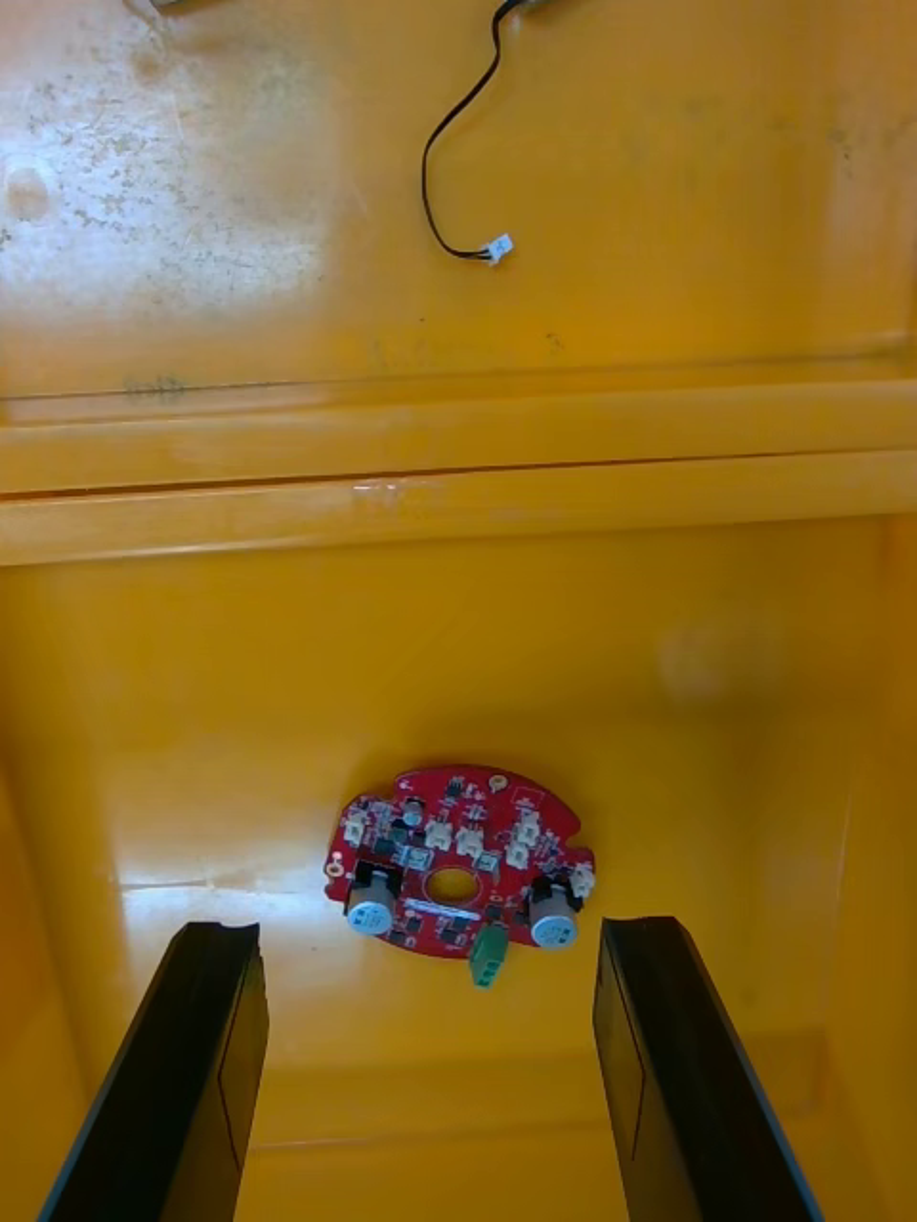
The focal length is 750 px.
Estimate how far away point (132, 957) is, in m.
0.283
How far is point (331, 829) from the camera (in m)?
0.268
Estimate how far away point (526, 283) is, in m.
0.218
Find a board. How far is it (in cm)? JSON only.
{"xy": [455, 883], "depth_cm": 26.9}
